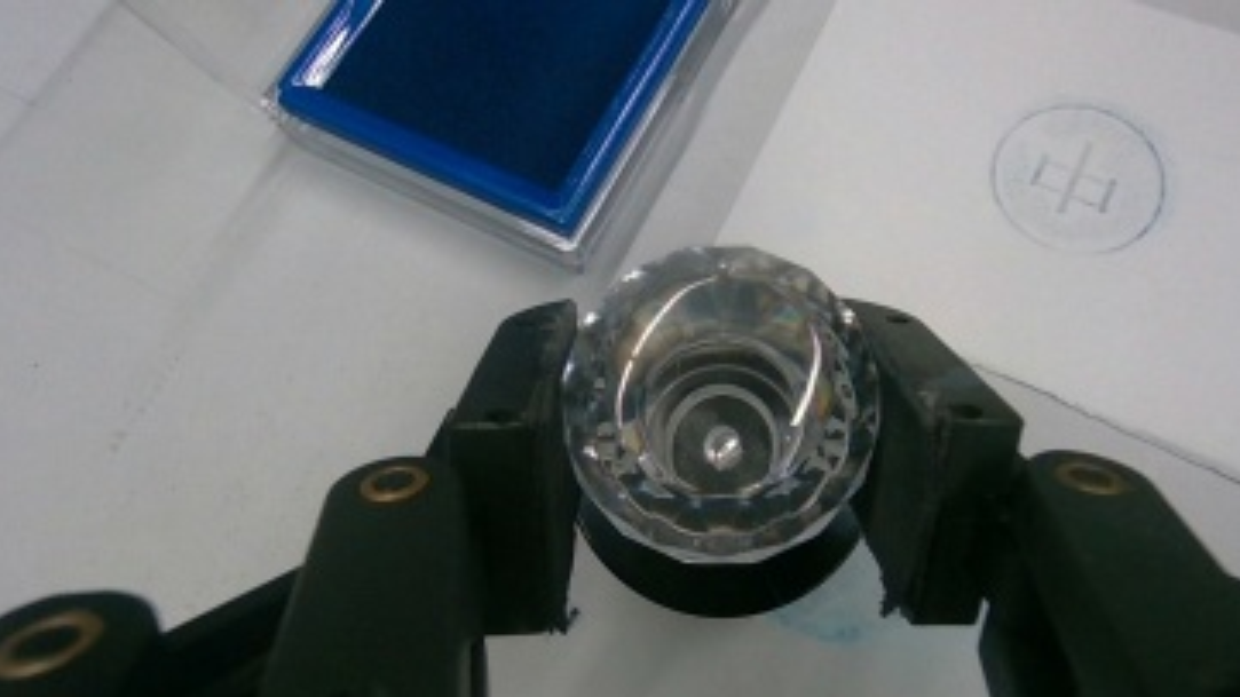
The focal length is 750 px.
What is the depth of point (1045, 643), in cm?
7.3
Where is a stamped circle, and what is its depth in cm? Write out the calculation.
Position in the image: (1076, 163)
Opposite edges: (994, 180), (1162, 180)
Size in the image = 1162 - 994 = 168 px
Real size ≈ 3.9 cm
Distance = focal length * real size / size in the image = 750 * 3.9 / 168 = 17.4 cm
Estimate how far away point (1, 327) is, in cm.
18.5
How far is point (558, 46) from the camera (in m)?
0.177
